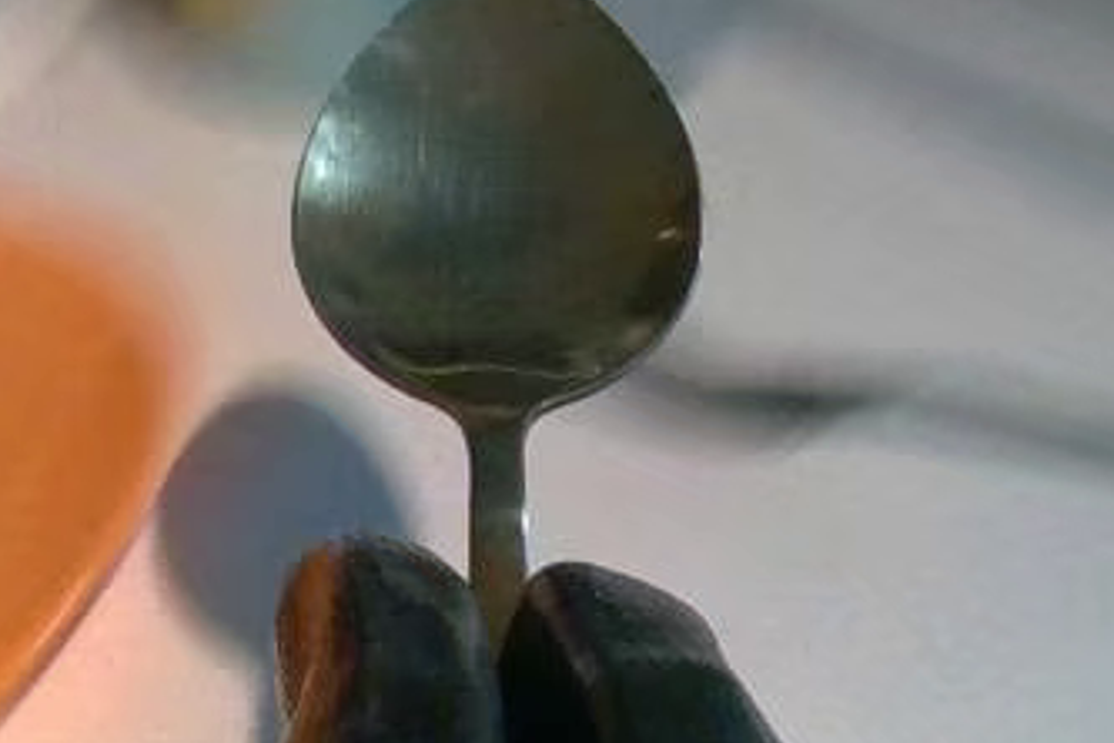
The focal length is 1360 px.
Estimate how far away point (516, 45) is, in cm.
14.7
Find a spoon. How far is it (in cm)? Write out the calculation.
Location: (500, 205)
Opposite edges: (372, 367), (698, 189)
Size in the image = sqrt((698 - 372)^2 + (367 - 189)^2) = 371 px
Real size ≈ 3.9 cm
Depth = focal length * real size / size in the image = 1360 * 3.9 / 371 = 14.3 cm
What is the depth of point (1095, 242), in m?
0.355
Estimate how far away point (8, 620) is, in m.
0.181
